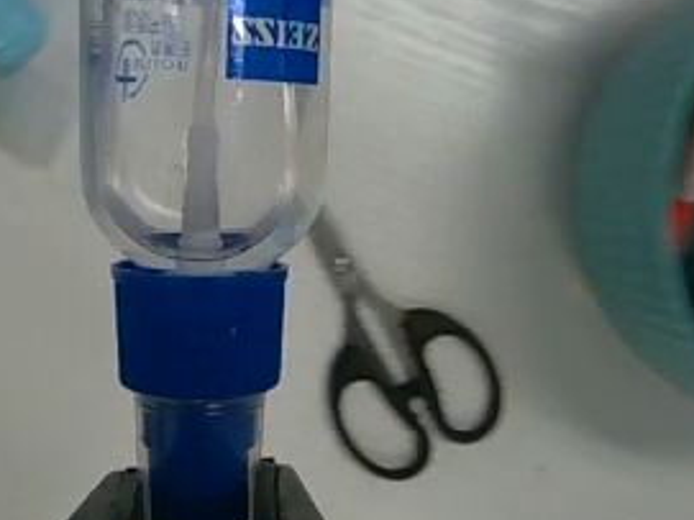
Between the spot at (659, 362) and the spot at (162, 408), the greater distance from the camera belongs to the spot at (659, 362).
Between the spot at (685, 231) and the spot at (449, 505), the greater distance from the camera belongs to the spot at (449, 505).
From where the picture was taken, the spot at (106, 257) is about 33.3 cm away.
The estimated depth of the spot at (480, 270) from the camera is 35.3 cm.
The estimated depth of the spot at (633, 303) from the camera is 30.9 cm.
Going straight from the spot at (633, 303) to the spot at (685, 231) covers 2.5 cm.
The Euclidean distance from the spot at (659, 362) to the spot at (480, 270) measures 6.7 cm.
